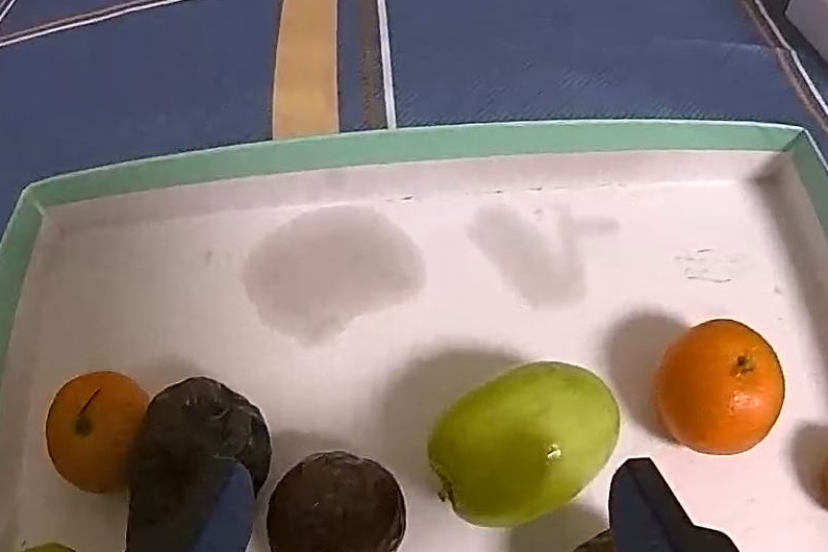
Q: Suppose wrapping paper unrolled sideways across the frame reached the dark fruit at (339, 506) first and the green fruit at (519, 445) second. Which edge, left or right, did it start at?
A) right B) left
A: B) left
Q: Which way would a fan aimed from the dark fruit at (339, 506) at the green fruit at (519, 445) push the air, left or right as seen by the camera?
A) left B) right
A: B) right
